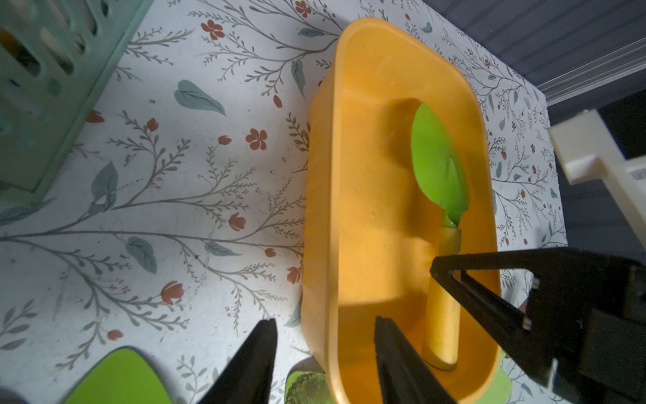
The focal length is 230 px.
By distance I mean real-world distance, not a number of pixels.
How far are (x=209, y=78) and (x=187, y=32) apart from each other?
32 millimetres

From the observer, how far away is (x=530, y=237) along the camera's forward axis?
366 millimetres

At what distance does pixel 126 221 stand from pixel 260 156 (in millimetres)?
89

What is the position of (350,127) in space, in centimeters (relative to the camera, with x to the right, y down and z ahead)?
(2.7, -6.5, 21.3)

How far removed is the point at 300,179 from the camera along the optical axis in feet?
0.61

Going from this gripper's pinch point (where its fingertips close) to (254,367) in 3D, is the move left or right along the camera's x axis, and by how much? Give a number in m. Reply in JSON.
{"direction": "left", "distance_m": 0.021}

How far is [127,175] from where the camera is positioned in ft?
0.43

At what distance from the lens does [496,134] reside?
35.8 centimetres

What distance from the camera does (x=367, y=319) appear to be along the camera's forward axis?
0.638ft

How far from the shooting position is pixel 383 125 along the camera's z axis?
0.23 metres

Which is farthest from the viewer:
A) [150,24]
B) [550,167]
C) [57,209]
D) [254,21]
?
[550,167]

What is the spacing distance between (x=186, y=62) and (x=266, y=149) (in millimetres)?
75

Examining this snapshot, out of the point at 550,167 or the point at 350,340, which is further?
the point at 550,167

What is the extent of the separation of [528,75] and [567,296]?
1.899ft

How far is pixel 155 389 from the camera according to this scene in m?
0.12

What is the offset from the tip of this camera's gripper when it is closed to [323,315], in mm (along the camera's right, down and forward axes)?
(1, 8, 29)

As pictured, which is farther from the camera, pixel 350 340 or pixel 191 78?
pixel 350 340

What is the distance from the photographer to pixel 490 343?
177 millimetres

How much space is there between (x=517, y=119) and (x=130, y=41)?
21.32 inches

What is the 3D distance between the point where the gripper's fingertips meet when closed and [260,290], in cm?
7.8

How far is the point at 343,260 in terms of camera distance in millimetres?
191

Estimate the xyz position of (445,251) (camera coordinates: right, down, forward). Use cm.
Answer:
(10.6, 4.0, 19.4)

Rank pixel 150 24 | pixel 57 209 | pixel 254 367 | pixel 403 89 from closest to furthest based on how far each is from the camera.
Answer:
1. pixel 254 367
2. pixel 57 209
3. pixel 150 24
4. pixel 403 89

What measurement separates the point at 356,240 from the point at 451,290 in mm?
80

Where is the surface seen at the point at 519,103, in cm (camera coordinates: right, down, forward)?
(36.4, -17.0, 41.5)

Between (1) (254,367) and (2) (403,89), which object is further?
(2) (403,89)

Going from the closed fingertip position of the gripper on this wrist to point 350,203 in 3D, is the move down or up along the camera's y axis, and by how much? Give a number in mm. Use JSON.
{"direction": "up", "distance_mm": 49}
